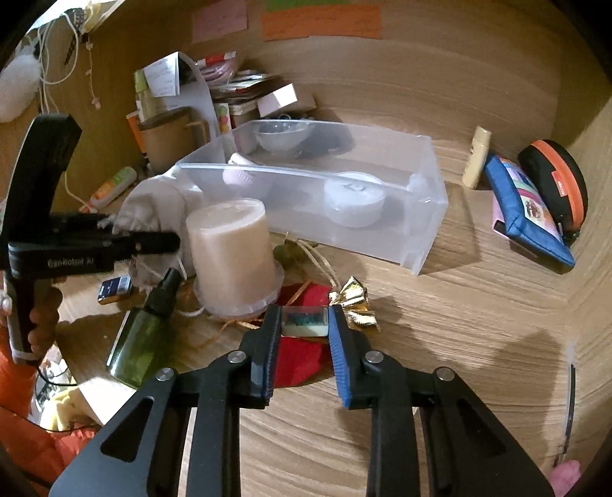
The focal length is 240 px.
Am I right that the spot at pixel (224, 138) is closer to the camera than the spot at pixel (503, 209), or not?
no
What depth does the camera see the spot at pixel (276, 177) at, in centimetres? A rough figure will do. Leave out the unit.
18
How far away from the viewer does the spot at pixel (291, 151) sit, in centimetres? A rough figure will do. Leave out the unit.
33
